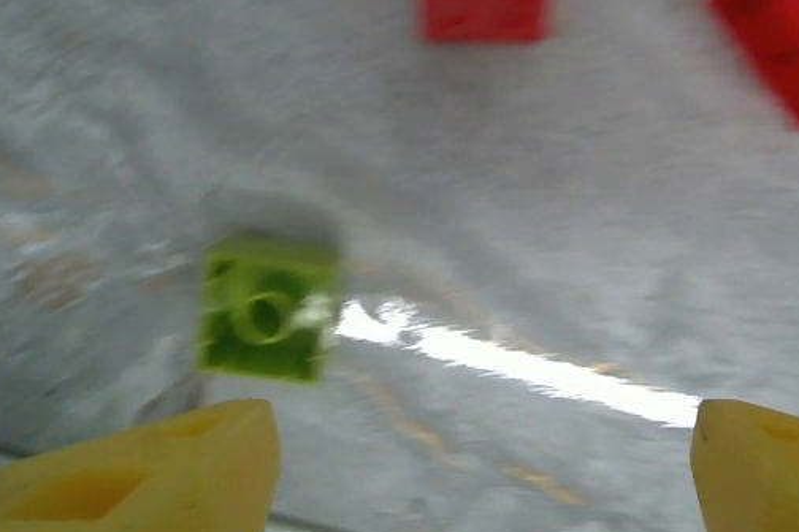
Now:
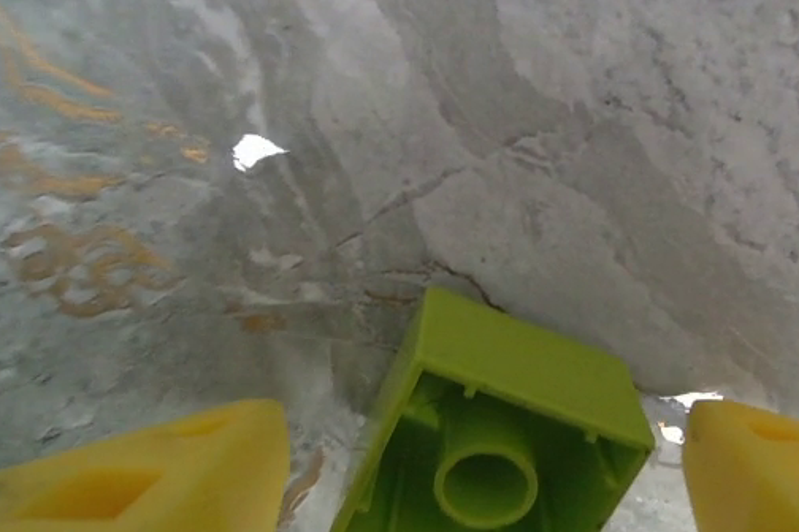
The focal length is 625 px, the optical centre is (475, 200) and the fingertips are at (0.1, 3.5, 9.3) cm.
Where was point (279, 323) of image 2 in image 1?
[166, 282]
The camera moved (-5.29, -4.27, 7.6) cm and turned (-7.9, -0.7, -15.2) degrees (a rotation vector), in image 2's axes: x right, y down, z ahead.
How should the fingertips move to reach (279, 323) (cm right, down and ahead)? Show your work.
In image 1: (166, 282)
Lens distortion: small
Corrected for the turn = (166, 282) rotated by (7.9, 0.7, 15.2) degrees = (176, 114)
Shift in y = 114 - 323 = -209 px
Pixels from centre = 114 - 200 = -86 px
Depth = (focal length · move down - pixels from centre · move ahead) / shift = (625 · (-4.27) - (-86) · 7.6) / (-209) = (-2668.75 - (-653.6)) / (-209) = -2015.15 / (-209) = 9.6 cm
Right of the camera = (x - centre x) · depth / focal length = (279 - 475) · 9.6 / 625 = -3.0 cm
Down from the camera = (y - centre y) · depth / focal length = (323 - 200) · 9.6 / 625 = 1.9 cm
From the fingertips = (right, down, depth) - fingertips = (-3.0, 1.9, 9.6) - (0.1, 3.5, 9.3) = (-3.1, -1.6, 0.3) cm
Would the fingertips close on that exact spot? maybe
